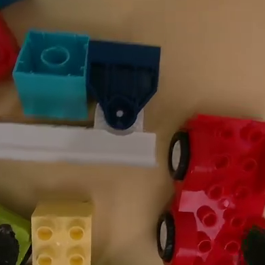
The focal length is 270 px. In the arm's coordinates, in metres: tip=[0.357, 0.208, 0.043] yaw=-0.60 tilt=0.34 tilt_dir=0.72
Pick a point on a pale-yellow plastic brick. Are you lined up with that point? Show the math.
Pale-yellow plastic brick: at (61, 243)
Spot straight below the gripper: (118, 185)
Error right in the picture ≈ -0.032 m
Error up in the picture ≈ -0.026 m
Picture right, in the arm's axes = (cos(yaw), sin(yaw)) = (cos(-0.60), sin(-0.60)) = (0.825, -0.565)
Picture up, in the arm's axes = (-sin(yaw), cos(yaw)) = (0.565, 0.825)
Move = error right × picture right + error up × picture up = -0.032 × (0.825, -0.565) + (-0.026) × (0.565, 0.825) = (-0.041, -0.003) m
Goal = tip + move = (0.357, 0.208) + (-0.041, -0.003) = (0.316, 0.205) m
Distance to move = √((-0.041)² + (-0.003)²) = 0.041 m
Lined up (within 0.02 m)? 0.041 ≥ 0.02, so no
